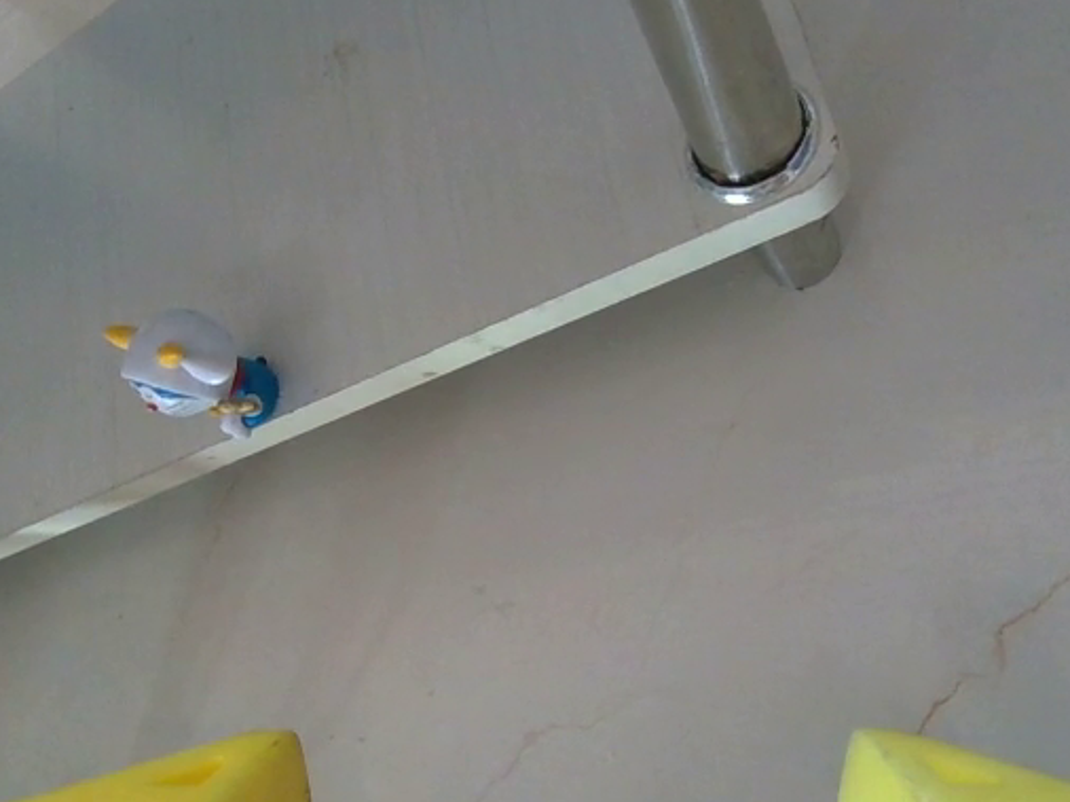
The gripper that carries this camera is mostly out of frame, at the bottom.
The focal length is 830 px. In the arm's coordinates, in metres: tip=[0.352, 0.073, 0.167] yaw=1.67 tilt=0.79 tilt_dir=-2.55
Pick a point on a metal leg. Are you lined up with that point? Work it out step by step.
Metal leg: pixel (726, 62)
Going straight down, the gripper lands at: (811, 699)
Gap right in the picture: about 0.009 m, after correcting for the viewing angle (in raw pixels, the point is left of the landing spot)
Gap up in the picture: about 0.123 m
Picture right, in the arm's axes = (cos(yaw), sin(yaw)) = (cos(1.67), sin(1.67)) = (-0.099, 0.995)
Picture up, in the arm's axes = (-sin(yaw), cos(yaw)) = (-0.995, -0.099)
Move = gap right * picture right + gap up * picture up = 0.009 * (-0.099, 0.995) + 0.123 * (-0.995, -0.099) = (-0.123, -0.003) m
Target = tip + move = (0.352, 0.073) + (-0.123, -0.003) = (0.229, 0.070) m
Length of the move = sqrt((-0.123)^2 + (-0.003)^2) = 0.123 m
Lined up (within 0.02 m)? 0.123 >= 0.02, so no
